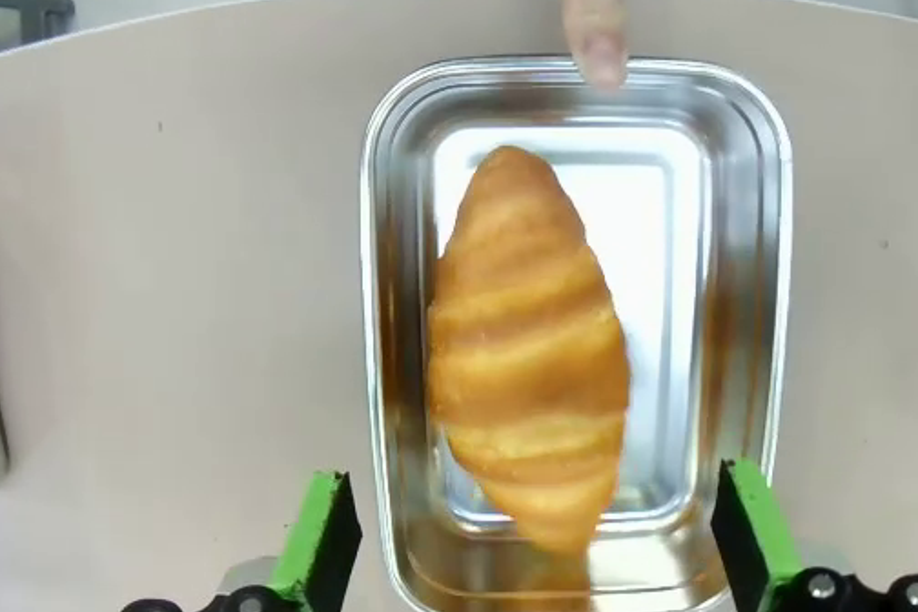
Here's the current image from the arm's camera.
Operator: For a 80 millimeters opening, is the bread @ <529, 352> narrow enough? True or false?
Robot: True
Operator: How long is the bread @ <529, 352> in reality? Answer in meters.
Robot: Approximately 0.131 meters
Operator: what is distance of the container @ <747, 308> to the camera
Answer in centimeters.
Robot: Approximately 21.1 centimeters
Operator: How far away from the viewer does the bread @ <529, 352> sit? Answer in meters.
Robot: Approximately 0.198 meters
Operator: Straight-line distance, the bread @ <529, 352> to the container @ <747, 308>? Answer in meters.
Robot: Approximately 0.077 meters
